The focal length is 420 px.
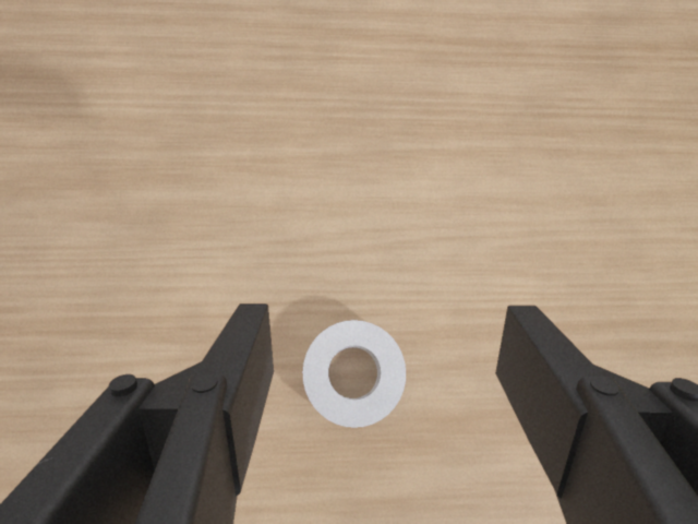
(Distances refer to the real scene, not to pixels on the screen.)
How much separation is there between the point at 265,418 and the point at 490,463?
143 mm

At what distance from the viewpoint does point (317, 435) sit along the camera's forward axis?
0.258m

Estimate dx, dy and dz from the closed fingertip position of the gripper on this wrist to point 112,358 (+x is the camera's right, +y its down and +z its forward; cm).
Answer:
(-16.0, 4.0, 15.0)

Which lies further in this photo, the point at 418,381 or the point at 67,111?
the point at 67,111

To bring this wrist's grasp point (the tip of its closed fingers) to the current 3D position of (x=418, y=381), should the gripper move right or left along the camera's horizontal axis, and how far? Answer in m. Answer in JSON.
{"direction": "right", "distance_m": 0.035}

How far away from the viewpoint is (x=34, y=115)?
0.307 meters

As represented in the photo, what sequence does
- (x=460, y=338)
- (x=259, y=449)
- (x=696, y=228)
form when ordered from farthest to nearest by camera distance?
(x=696, y=228) → (x=460, y=338) → (x=259, y=449)

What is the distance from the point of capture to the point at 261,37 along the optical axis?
1.103ft

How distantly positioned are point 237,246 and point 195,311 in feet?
0.169

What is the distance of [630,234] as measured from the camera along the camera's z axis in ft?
1.002

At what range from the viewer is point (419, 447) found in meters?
0.259

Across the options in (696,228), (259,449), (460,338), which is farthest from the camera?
(696,228)

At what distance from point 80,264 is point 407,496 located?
10.18 inches

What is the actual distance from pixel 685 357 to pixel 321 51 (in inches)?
13.69

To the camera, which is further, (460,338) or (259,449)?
(460,338)

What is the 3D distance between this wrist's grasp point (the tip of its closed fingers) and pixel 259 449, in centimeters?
18.0

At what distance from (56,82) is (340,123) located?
218 mm

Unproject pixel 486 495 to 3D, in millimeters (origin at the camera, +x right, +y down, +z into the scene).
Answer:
(84, 142, 254)

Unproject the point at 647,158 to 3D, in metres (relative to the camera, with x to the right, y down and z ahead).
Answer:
(0.232, -0.080, 0.324)

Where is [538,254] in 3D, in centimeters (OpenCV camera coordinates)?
(13.5, -0.5, 29.7)

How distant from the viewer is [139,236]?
0.286 m

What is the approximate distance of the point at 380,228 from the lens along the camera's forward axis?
29.7 centimetres

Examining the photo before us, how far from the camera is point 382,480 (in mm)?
253

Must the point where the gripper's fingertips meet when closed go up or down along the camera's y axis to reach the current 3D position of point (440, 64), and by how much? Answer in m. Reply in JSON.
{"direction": "up", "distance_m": 0.182}

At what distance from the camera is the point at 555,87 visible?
33.7 centimetres

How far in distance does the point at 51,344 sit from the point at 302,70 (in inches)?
10.36
